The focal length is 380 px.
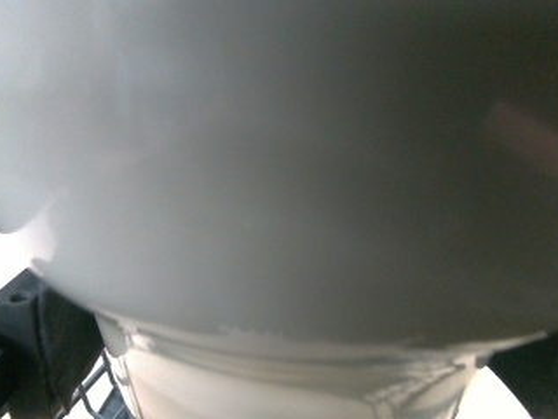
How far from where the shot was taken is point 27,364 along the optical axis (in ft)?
0.213

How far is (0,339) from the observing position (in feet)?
0.209

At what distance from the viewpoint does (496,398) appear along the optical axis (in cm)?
29.8

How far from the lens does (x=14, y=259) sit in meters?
0.411
